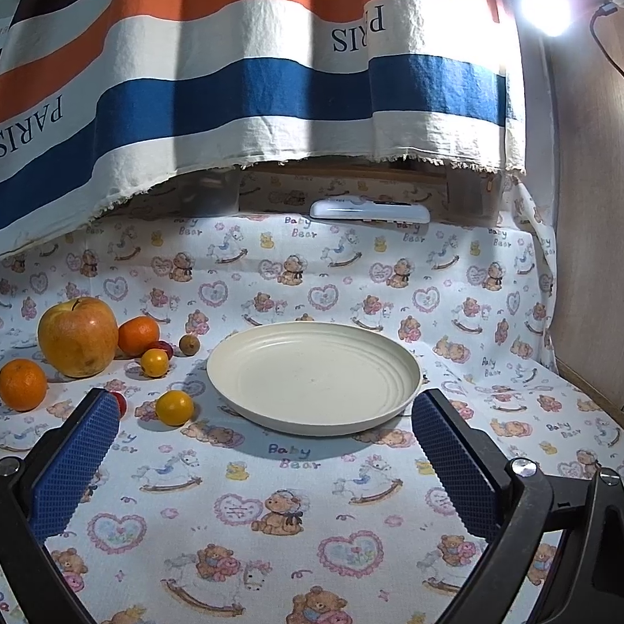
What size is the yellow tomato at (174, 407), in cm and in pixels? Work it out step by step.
Real size ≈ 2.8 cm
Endpoints: (163, 393), (185, 422)
Size in the image = √((185 − 163)² + (422 − 393)²) = 36 px
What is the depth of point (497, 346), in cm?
37.7
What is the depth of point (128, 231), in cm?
41.0
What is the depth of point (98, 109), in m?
0.286
